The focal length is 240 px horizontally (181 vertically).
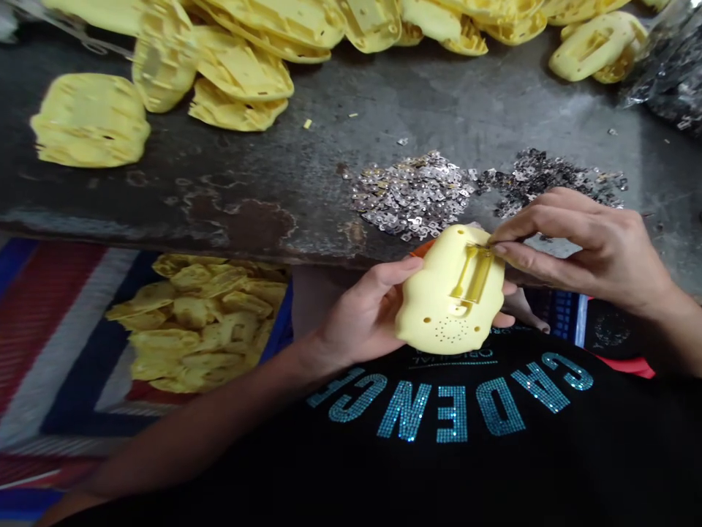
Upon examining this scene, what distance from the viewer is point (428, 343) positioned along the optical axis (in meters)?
0.141

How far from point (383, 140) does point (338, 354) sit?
0.285 m

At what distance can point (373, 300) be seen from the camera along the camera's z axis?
16.4 centimetres

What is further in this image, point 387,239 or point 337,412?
point 387,239

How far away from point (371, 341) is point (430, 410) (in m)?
0.071

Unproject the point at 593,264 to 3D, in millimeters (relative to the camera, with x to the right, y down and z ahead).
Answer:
(128, 1, 92)

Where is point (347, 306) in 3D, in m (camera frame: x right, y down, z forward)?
(-0.002, 0.036, 0.170)

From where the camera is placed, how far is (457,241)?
0.152 m

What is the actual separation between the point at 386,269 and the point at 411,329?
0.163 ft

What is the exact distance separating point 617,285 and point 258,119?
37.3 cm

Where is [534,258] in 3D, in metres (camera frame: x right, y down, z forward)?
(0.105, -0.004, 0.117)

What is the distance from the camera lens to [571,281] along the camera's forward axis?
4.10 inches

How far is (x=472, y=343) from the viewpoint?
14.1cm

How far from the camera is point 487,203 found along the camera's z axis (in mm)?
233

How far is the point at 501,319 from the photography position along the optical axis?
14.6cm

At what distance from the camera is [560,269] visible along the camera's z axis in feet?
0.353

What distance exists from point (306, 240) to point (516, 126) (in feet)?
0.989

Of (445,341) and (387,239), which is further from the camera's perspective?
(387,239)

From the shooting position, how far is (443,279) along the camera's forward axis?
0.150 metres

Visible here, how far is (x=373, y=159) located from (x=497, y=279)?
22.4 centimetres
